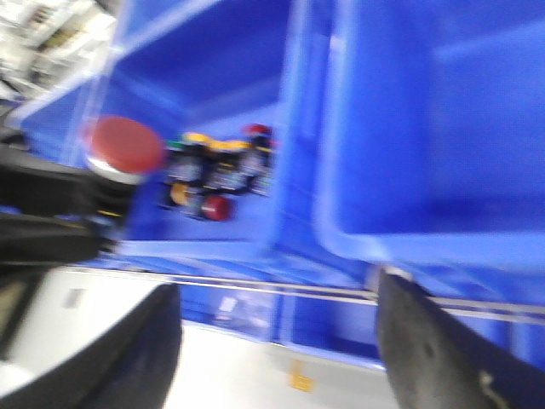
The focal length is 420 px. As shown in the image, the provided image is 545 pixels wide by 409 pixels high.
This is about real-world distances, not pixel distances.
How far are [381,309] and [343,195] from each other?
19.1 centimetres

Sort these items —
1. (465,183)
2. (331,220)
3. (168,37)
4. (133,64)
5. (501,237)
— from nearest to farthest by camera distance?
(501,237) < (331,220) < (465,183) < (168,37) < (133,64)

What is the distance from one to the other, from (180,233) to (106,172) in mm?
449

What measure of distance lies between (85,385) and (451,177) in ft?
1.307

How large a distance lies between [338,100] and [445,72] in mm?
200

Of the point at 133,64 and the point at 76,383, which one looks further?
the point at 133,64

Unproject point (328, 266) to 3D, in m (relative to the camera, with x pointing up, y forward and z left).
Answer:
(-0.059, 0.346, -0.043)

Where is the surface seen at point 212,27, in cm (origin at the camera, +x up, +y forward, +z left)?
(21.9, 54.7, 8.3)

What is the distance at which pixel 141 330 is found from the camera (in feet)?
0.287

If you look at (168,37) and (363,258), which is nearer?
(363,258)

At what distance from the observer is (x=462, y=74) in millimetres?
435

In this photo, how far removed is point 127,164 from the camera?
0.201 metres

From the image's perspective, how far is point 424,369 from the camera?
86mm

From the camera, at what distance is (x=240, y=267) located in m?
0.423

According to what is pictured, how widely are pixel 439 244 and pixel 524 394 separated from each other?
0.556 ft

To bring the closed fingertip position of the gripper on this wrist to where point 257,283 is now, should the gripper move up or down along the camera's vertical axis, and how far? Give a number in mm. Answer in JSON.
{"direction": "down", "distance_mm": 72}

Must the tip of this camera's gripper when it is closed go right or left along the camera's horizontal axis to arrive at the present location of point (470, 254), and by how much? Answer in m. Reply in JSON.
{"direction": "right", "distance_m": 0.098}

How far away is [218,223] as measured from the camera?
1.948 feet

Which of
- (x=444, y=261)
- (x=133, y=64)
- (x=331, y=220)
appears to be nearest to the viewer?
(x=444, y=261)

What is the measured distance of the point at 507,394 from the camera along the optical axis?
0.063 meters

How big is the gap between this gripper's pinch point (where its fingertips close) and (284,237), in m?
0.198

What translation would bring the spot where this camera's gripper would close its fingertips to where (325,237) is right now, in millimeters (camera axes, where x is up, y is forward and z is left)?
(4, 161, -33)

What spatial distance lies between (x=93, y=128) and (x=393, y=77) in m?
0.294

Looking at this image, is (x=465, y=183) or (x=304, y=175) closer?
(x=304, y=175)

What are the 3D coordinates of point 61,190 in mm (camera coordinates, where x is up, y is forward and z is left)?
(3, 243, 124)

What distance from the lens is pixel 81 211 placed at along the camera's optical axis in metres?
0.219

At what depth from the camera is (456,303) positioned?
0.350 m
